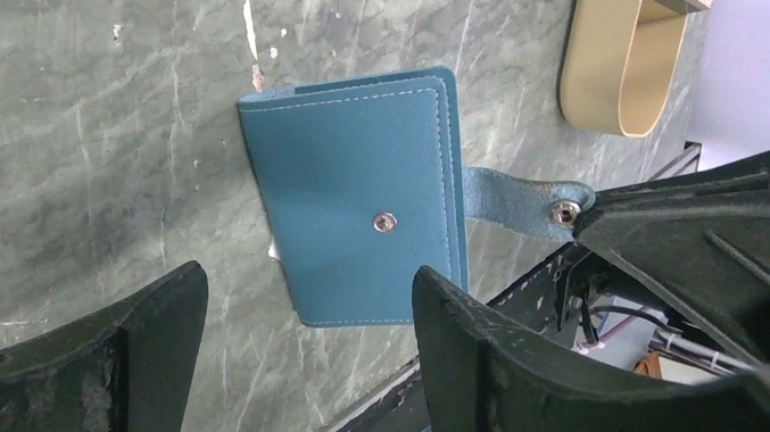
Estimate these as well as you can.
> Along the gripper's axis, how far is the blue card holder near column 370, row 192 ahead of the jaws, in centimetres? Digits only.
3.9
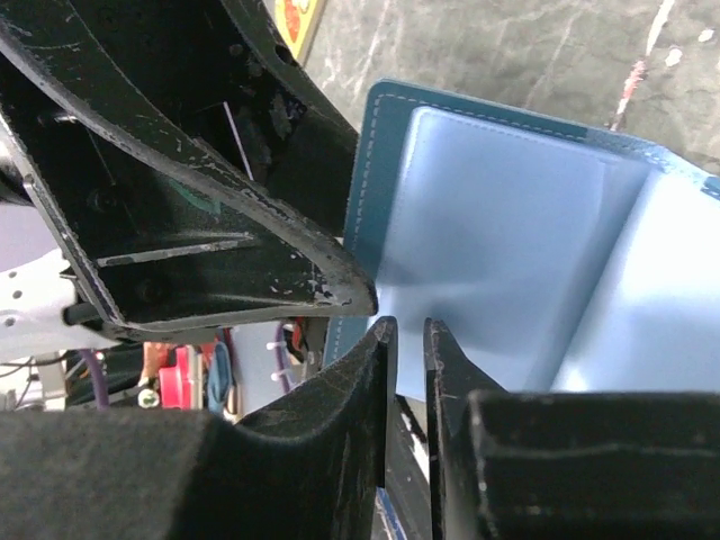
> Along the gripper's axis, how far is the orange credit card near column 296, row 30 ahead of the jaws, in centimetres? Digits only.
30.6
